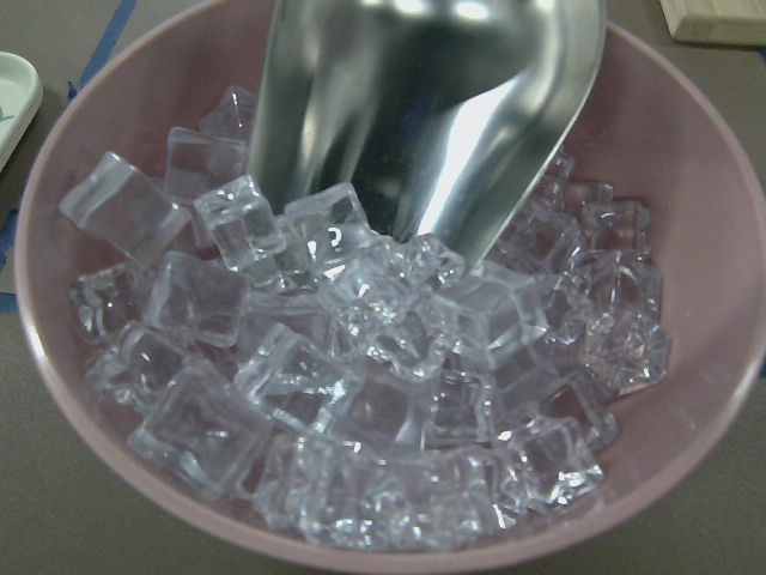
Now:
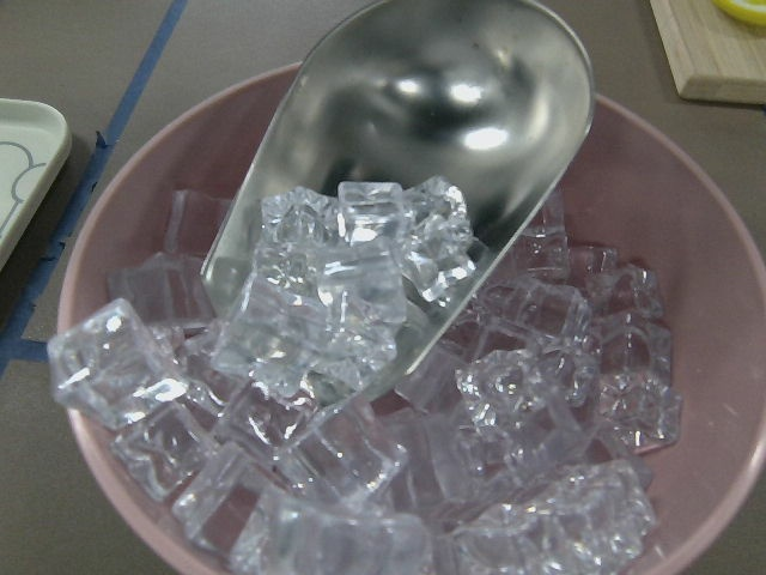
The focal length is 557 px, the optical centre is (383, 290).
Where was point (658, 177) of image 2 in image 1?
[650, 97]
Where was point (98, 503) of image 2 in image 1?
[75, 453]
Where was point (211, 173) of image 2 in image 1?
[180, 104]
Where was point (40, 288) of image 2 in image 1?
[11, 240]
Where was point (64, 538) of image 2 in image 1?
[39, 489]
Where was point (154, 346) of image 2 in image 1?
moved
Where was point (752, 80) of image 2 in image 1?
[747, 20]
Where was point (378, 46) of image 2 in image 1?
out of view
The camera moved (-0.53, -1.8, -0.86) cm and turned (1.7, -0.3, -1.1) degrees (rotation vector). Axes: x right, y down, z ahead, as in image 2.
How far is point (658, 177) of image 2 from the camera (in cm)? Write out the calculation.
In image 1: (650, 97)
Lens distortion: small
Without the rotation = (650, 97) rotated by (-1.7, 0.3, 1.1) degrees = (654, 120)
Parallax in y = 120 − 177 = -57 px
Pixels from centre = 120 − 290 = -170 px
Depth = (focal length × move down − pixels from centre × move ahead) ÷ parallax = (557 × (-1.8) − (-170) × (-0.86)) ÷ (-57) = (-1002.6 − 146.2) ÷ (-57) = -1148.8 ÷ (-57) = 20.2 cm
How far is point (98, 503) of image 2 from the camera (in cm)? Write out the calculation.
In image 1: (75, 453)
Lens distortion: small
Without the rotation = (75, 453) rotated by (-1.7, 0.3, 1.1) degrees = (73, 465)
Parallax in y = 465 − 503 = -38 px
Pixels from centre = 465 − 290 = 175 px
Depth = (focal length × move down − pixels from centre × move ahead) ÷ parallax = (557 × (-1.8) − 175 × (-0.86)) ÷ (-38) = (-1002.6 − (-150.5)) ÷ (-38) = -852.1 ÷ (-38) = 22.4 cm
